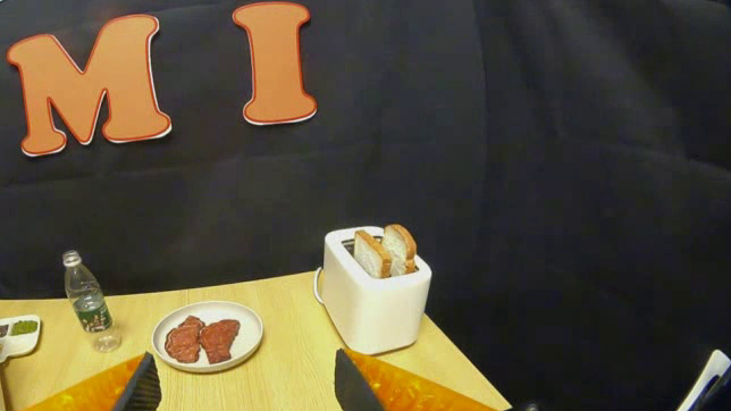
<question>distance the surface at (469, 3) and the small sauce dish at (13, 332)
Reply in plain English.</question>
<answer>Close to 1415 millimeters.</answer>
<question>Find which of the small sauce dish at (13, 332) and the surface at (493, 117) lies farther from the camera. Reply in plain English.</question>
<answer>The surface at (493, 117) lies farther out.</answer>
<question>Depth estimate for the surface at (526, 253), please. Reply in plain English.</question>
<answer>Depth: 841 millimeters.</answer>
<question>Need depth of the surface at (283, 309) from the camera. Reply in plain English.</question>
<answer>The depth is 666 millimeters.</answer>
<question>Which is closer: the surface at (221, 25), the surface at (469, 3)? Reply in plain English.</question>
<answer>The surface at (221, 25) is nearer the lens.</answer>
